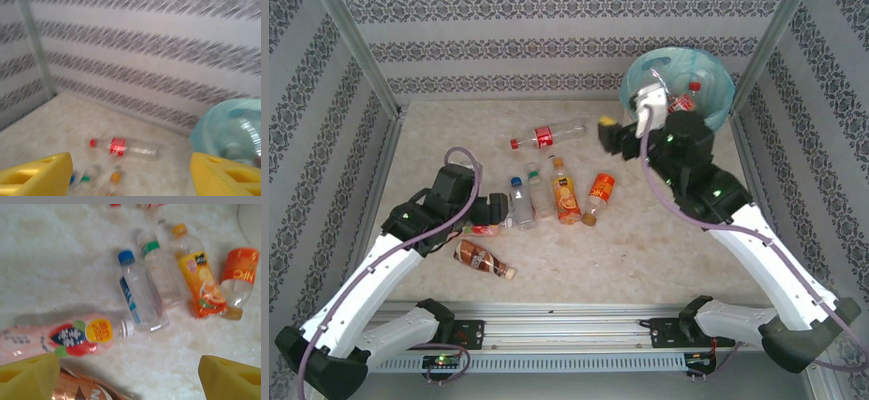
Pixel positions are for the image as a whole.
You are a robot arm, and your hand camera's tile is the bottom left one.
does the plastic bottles at (142, 300) fall within 11 cm of gripper tips
Reply YES or NO.
NO
